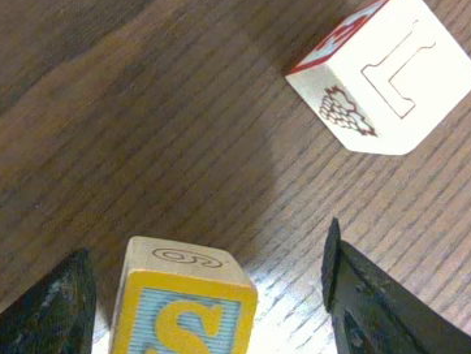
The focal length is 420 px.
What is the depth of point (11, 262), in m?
0.114
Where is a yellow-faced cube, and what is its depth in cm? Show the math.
Position in the image: (184, 319)
Endpoints: (118, 300), (253, 318)
Apparent size = √((253 − 118)² + (318 − 300)²) = 136 px
True size ≈ 2.9 cm
Depth = focal length × true size ÷ apparent size = 420 × 2.9 ÷ 136 = 9.0 cm
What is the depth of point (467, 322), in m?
0.135
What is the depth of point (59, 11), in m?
0.117
